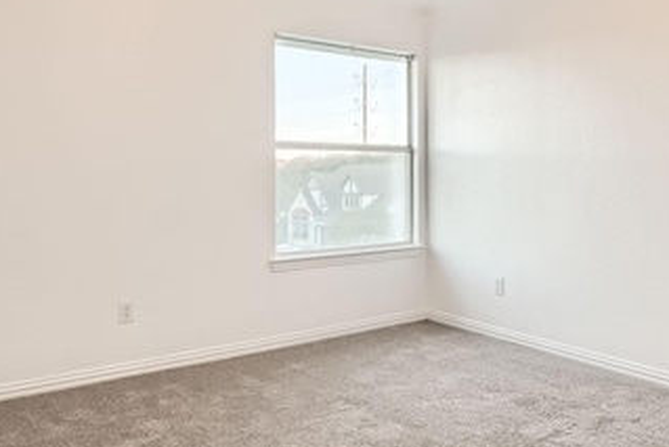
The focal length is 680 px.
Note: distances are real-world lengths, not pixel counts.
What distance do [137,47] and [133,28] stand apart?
103 mm

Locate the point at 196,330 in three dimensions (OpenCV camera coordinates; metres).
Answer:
(-0.79, 0.62, 4.20)

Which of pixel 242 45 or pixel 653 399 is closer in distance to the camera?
pixel 653 399

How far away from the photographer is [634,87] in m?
3.54

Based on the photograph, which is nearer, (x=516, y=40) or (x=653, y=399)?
(x=653, y=399)

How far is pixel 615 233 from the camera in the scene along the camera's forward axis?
370 cm

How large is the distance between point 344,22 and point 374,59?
0.42 meters

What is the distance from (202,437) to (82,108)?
1.85m

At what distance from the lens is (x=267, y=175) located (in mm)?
4382

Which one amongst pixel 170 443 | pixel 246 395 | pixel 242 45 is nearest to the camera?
pixel 170 443

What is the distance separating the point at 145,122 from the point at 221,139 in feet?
1.48

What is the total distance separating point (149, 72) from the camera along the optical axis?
3.94 metres

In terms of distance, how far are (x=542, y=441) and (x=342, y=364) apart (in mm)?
1478

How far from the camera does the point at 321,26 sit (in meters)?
4.50

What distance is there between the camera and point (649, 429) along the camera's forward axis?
2.91m

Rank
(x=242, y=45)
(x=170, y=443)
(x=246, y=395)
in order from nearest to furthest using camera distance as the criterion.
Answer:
(x=170, y=443) → (x=246, y=395) → (x=242, y=45)

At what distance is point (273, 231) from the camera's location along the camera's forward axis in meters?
4.44

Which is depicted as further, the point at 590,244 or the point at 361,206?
the point at 361,206

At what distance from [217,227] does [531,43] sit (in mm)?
2269

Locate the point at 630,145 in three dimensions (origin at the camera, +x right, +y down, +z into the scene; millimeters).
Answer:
(1653, -433, 3583)

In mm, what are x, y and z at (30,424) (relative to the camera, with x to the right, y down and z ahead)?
(-1329, 888, 3298)

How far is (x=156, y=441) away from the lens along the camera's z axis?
3028mm

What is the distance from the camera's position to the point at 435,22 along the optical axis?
4901mm
